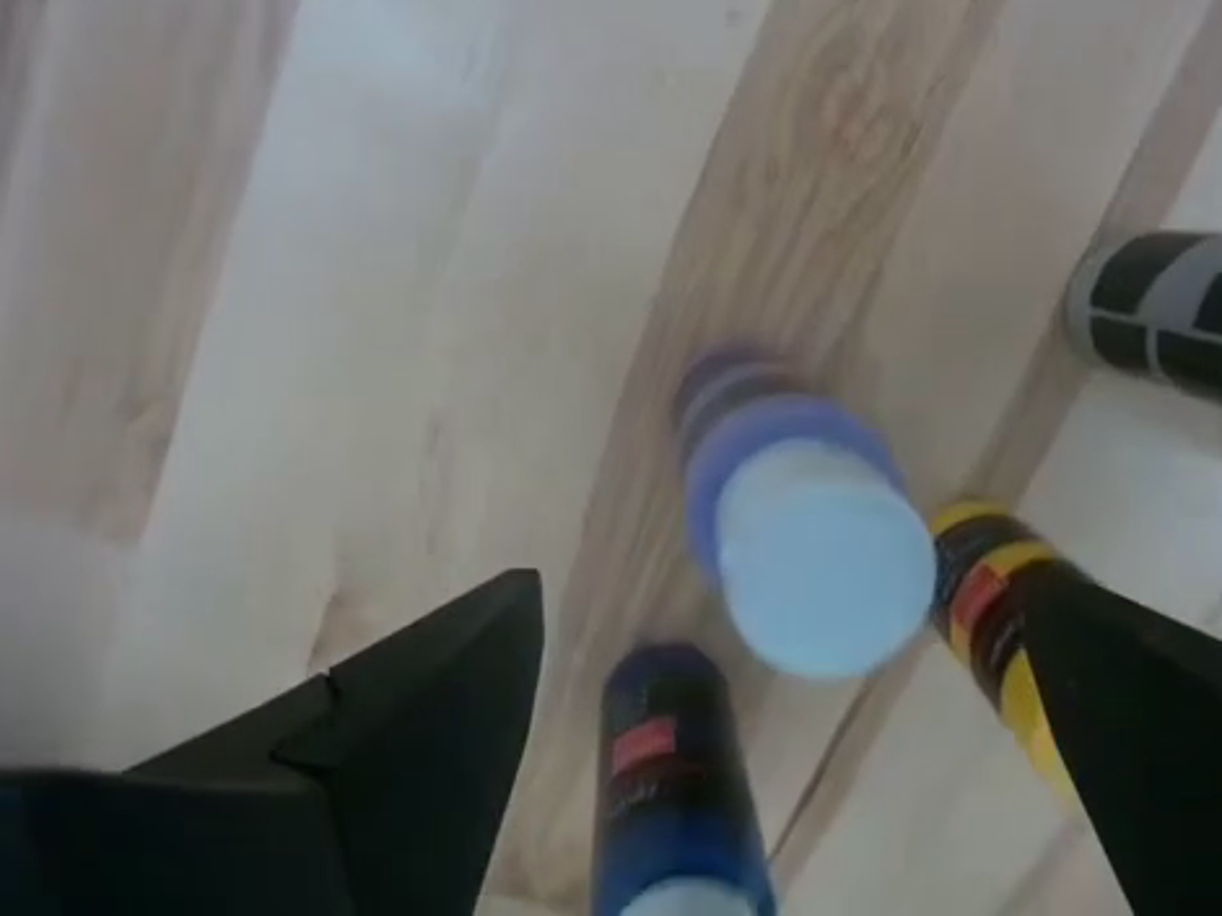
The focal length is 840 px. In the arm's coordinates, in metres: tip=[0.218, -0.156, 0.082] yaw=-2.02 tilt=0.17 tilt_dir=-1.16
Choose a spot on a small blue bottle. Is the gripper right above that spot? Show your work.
Small blue bottle: at (790, 515)
Where the gripper would land: (807, 605)
Offset right in the image: about -0.003 m
Offset up in the image: about 0.014 m
Image right, in the arm's axes = (cos(yaw), sin(yaw)) = (cos(-2.02), sin(-2.02)) = (-0.434, -0.901)
Image up, in the arm's axes = (-sin(yaw), cos(yaw)) = (0.901, -0.434)
Move = offset right * image right + offset up * image up = -0.003 * (-0.434, -0.901) + 0.014 * (0.901, -0.434) = (0.014, -0.003) m
Goal = tip + move = (0.218, -0.156) + (0.014, -0.003) = (0.232, -0.159) m
Length of the move = sqrt(0.014^2 + (-0.003)^2) = 0.014 m
Lined up (within 0.02 m)? 0.014 < 0.02, so yes
